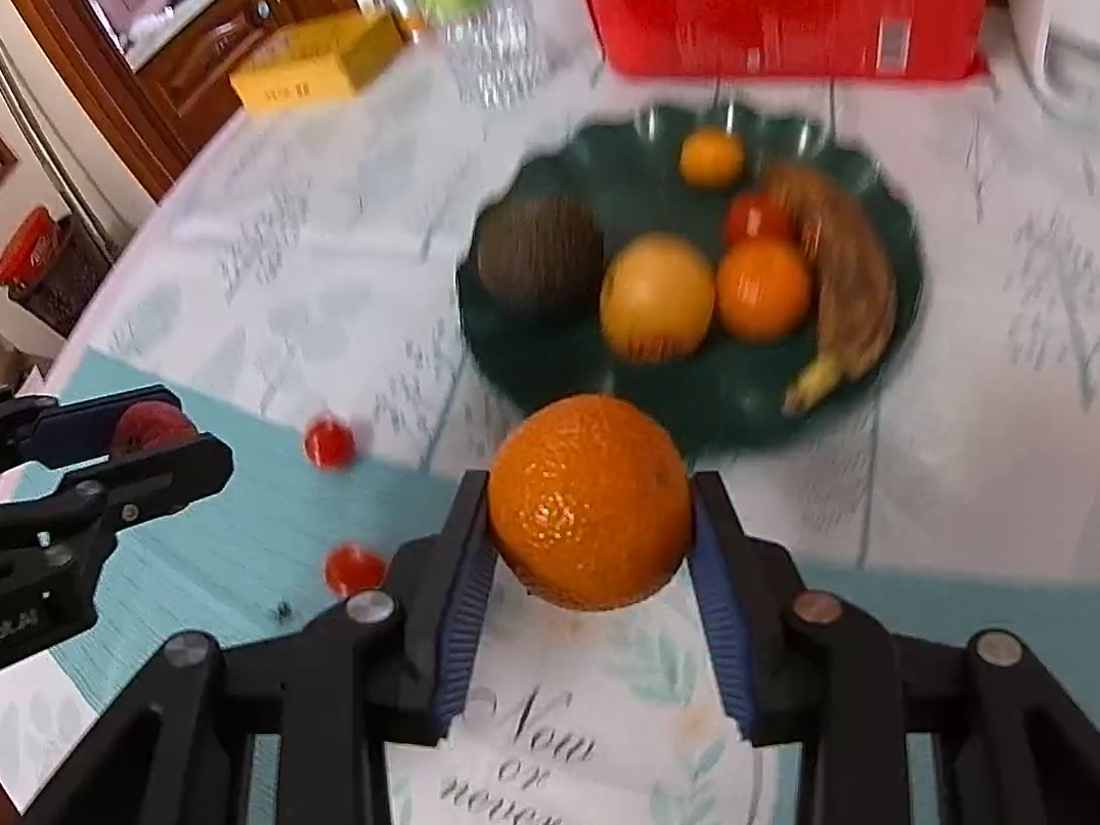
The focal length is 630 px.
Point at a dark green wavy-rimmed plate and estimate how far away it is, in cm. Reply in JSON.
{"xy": [716, 398], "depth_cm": 27.7}
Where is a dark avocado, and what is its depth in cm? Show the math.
Position in the image: (539, 251)
Opposite edges: (474, 255), (604, 255)
Apparent size = 604 - 474 = 130 px
Real size ≈ 6.3 cm
Depth = focal length × real size / apparent size = 630 × 6.3 / 130 = 30.5 cm
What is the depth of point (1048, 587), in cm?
19.5
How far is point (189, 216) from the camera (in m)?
0.507
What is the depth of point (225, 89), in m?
1.292
